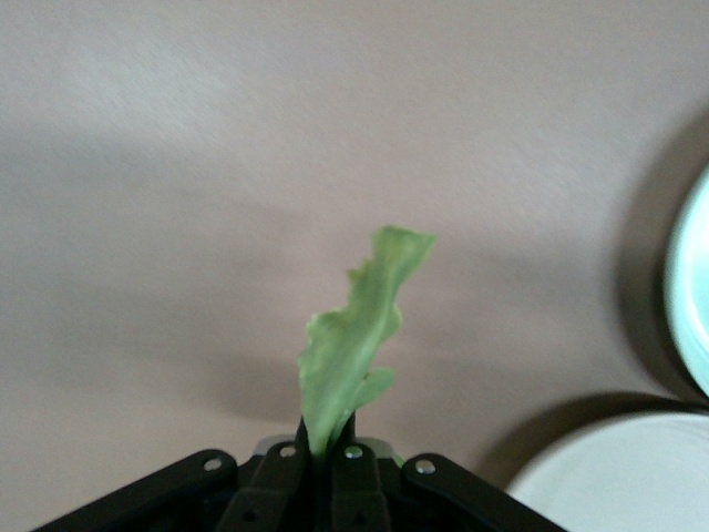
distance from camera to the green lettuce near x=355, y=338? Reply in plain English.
The green lettuce near x=355, y=338 has a depth from the camera of 129 millimeters.
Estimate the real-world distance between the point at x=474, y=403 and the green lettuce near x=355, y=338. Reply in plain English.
As the crow flies, the point at x=474, y=403 to the green lettuce near x=355, y=338 is 155 millimeters.
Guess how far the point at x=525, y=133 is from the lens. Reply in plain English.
The estimated depth of the point at x=525, y=133 from the camera is 221 millimeters.
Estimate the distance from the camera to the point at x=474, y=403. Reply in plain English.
Relative to the camera, the point at x=474, y=403 sits at a depth of 254 millimeters.
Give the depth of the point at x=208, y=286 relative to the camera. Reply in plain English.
The distance from the camera to the point at x=208, y=286 is 239 millimeters.
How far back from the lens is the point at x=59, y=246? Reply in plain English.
Measured from the camera, the point at x=59, y=246 is 234 millimeters away.
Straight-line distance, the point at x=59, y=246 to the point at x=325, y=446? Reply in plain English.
Taking depth into account, the point at x=59, y=246 and the point at x=325, y=446 are 199 millimeters apart.
